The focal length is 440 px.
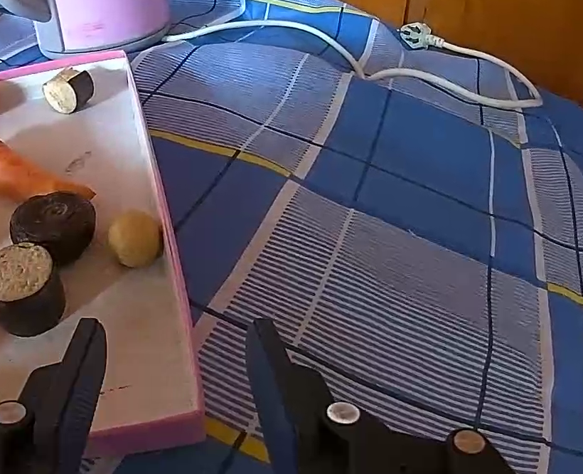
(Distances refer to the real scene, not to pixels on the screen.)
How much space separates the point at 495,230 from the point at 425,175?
0.208 ft

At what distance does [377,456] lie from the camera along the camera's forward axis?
2.83 inches

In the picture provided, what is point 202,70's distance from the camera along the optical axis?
13.44 inches

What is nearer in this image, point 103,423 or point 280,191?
point 103,423

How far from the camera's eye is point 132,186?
9.30 inches

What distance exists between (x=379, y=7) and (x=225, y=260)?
40.1cm

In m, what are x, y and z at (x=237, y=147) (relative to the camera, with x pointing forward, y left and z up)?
(0.276, 0.034, 0.057)

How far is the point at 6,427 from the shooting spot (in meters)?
0.062

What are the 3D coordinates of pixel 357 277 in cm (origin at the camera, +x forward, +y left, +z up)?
(22.0, -3.4, -2.0)

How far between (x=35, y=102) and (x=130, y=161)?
0.414ft

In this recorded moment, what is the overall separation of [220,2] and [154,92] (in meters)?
0.241

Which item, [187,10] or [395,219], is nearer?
[395,219]

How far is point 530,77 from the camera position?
45.4 centimetres

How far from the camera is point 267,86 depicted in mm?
337

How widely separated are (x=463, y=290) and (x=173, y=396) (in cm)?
16.0

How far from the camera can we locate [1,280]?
0.147 m

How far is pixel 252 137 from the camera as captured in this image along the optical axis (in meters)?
0.286

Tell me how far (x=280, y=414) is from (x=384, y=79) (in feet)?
1.147

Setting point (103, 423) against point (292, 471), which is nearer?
point (292, 471)

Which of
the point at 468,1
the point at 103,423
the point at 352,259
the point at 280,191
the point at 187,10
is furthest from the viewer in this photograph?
the point at 187,10

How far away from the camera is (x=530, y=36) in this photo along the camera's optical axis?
1.384 feet

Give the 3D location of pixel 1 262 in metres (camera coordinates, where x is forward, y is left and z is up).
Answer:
(0.154, 0.120, -0.013)

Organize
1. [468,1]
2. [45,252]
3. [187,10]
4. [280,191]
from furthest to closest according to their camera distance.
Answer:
[187,10], [468,1], [280,191], [45,252]
